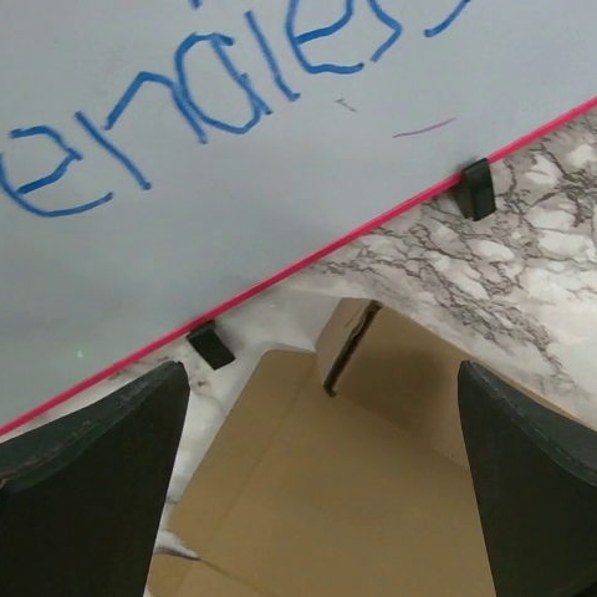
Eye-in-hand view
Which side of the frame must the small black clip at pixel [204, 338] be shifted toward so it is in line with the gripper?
right
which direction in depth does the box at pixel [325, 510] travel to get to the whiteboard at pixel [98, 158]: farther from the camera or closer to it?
closer
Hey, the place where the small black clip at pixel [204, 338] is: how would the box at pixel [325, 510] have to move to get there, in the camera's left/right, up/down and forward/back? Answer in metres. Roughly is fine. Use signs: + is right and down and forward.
(-0.06, -0.10, -0.04)
